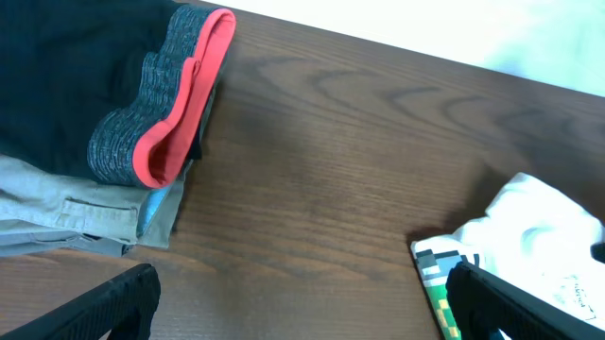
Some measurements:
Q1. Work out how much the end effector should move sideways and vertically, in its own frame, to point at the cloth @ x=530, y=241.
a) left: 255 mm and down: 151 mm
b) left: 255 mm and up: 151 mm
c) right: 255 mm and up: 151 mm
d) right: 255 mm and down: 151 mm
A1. d

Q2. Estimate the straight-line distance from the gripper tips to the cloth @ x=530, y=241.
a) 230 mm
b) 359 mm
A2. b

